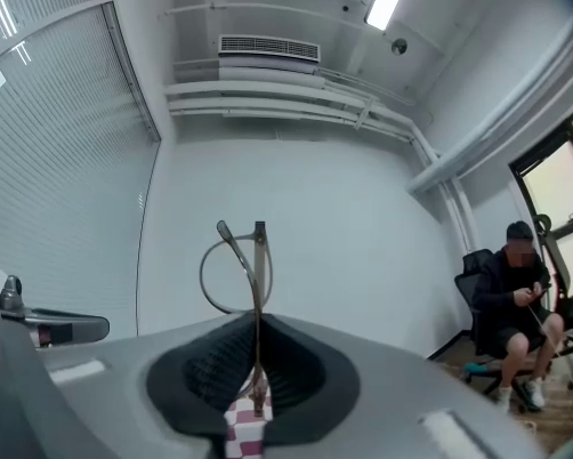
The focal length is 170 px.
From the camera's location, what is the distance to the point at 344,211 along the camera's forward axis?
162.3 cm

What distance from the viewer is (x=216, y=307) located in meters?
1.067

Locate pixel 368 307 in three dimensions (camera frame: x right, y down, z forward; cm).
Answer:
(71.1, 65.8, 136.9)

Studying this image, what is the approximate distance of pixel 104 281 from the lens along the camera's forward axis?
1.630 ft

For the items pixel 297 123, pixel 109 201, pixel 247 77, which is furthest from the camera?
pixel 297 123

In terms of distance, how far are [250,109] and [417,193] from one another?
2263 mm

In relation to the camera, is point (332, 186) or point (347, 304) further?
point (332, 186)

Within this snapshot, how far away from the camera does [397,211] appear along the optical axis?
184.2 centimetres

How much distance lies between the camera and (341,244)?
4.907 feet

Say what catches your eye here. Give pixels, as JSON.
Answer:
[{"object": "glasses", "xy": [232, 270]}]

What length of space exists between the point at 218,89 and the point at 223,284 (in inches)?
62.97

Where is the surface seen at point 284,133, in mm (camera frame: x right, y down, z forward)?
(5, -1087, 1811)

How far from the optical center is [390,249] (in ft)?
5.367

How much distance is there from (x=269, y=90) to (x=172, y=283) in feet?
5.851

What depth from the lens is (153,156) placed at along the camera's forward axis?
3.350 feet

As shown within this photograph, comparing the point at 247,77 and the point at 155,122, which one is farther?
the point at 247,77

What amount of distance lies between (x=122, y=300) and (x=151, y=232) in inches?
20.64

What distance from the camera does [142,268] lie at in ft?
2.693
